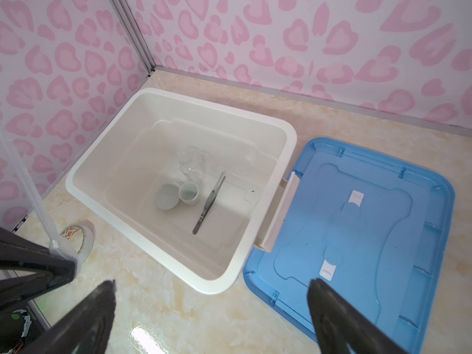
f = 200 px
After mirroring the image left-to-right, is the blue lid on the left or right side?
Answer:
left
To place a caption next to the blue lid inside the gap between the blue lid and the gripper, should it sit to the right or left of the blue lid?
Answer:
left
